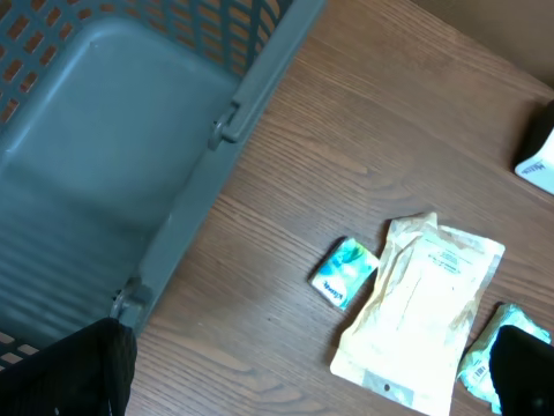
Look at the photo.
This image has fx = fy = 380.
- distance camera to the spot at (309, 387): 44.2 cm
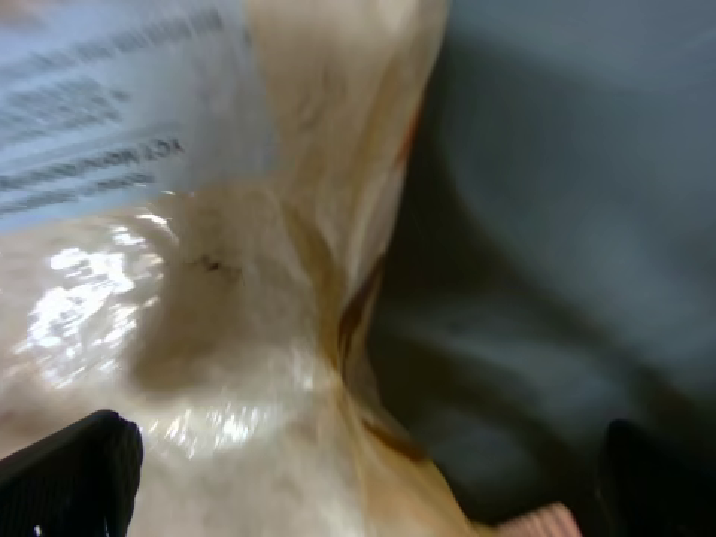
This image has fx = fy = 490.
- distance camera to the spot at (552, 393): 14.9 cm
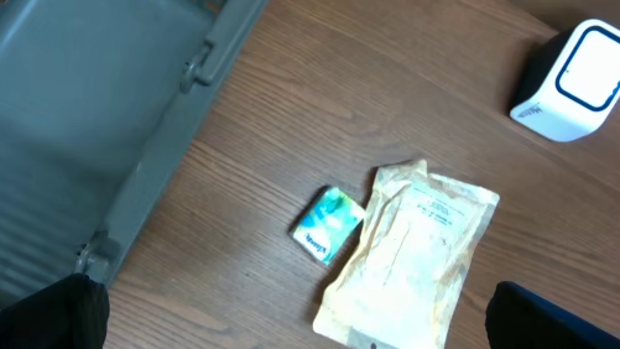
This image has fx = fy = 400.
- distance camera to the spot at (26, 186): 39.0 cm
